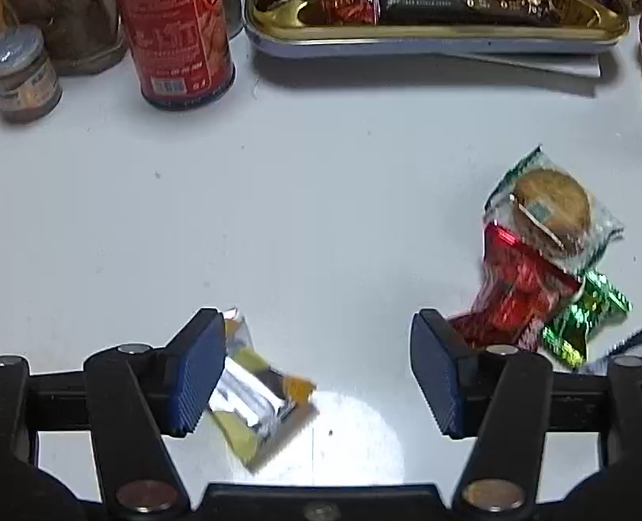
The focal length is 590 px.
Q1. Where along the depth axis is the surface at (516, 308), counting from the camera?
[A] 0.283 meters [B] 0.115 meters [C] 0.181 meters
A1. A

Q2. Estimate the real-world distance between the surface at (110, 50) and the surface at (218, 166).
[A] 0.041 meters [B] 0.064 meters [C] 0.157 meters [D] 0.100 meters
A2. C

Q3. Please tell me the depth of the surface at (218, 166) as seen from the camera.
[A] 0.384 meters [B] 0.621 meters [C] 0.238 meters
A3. A

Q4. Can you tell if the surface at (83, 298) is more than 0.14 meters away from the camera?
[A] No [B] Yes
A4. B

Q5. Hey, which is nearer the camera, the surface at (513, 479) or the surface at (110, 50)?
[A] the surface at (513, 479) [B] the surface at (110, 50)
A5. A

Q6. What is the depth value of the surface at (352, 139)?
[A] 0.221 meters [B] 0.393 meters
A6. B

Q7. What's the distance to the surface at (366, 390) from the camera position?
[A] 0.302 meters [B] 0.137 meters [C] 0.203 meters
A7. A

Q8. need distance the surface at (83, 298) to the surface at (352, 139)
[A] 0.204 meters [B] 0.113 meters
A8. A

